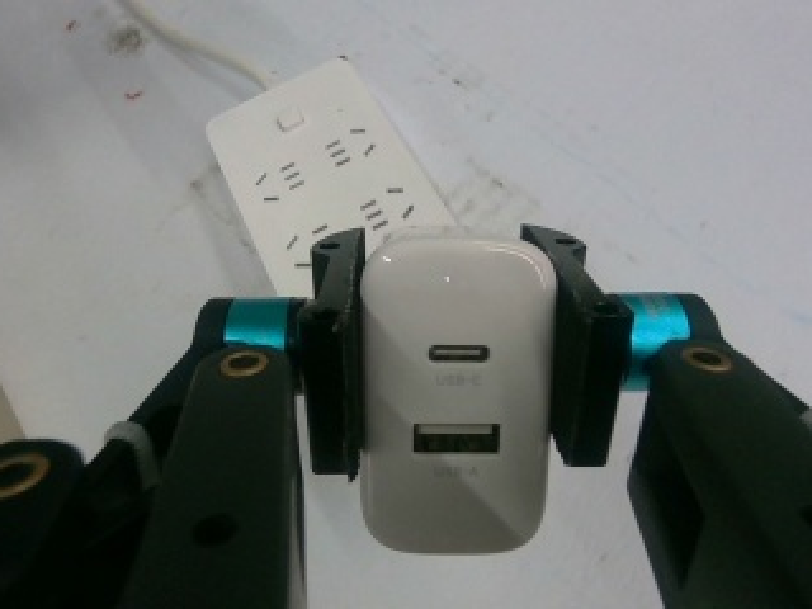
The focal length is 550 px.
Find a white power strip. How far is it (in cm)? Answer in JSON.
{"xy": [320, 171], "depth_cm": 26.8}
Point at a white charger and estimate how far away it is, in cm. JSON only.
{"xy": [455, 290], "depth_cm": 9.6}
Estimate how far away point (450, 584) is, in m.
0.214
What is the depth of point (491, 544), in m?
0.104
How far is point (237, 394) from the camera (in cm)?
7.1
